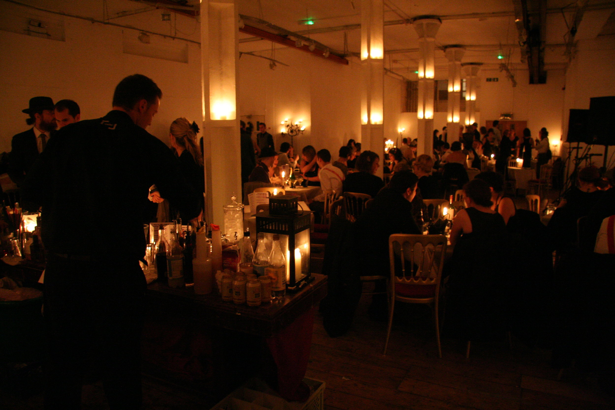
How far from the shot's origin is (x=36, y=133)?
4.22 metres

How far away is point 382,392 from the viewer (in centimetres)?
266

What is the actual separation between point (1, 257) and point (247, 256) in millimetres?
1982

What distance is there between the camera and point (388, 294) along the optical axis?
3.49 meters

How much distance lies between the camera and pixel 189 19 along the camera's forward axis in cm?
891

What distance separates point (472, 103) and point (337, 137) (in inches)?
272

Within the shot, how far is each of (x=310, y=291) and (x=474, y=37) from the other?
11858 millimetres

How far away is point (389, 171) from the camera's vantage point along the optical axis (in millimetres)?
9398

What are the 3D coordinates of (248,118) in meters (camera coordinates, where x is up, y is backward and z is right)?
(2.65, -12.85, -1.81)

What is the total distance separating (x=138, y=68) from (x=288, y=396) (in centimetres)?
754

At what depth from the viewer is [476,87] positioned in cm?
1855

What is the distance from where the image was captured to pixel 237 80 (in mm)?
3648

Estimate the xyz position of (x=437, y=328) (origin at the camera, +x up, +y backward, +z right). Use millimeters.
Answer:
(-920, -3096, 962)

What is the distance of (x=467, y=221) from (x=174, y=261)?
2138 mm

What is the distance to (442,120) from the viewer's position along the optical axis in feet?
67.8

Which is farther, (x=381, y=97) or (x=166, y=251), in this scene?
(x=381, y=97)

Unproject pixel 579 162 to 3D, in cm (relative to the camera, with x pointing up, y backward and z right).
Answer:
(79, -783, 510)

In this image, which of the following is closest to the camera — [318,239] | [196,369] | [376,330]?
[196,369]

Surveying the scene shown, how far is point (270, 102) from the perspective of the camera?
12547 millimetres

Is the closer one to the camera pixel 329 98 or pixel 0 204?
pixel 0 204

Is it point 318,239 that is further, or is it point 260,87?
point 260,87

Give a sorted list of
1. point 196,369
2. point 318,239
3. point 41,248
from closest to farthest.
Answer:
point 196,369 → point 41,248 → point 318,239

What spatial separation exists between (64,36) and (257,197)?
558cm
